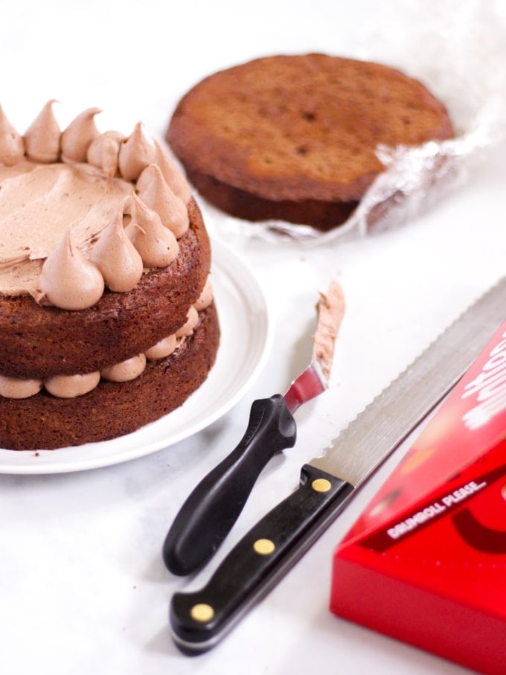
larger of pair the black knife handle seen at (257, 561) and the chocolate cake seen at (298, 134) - The chocolate cake.
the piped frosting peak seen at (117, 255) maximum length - 5 centimeters.
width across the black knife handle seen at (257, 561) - 3 centimeters.
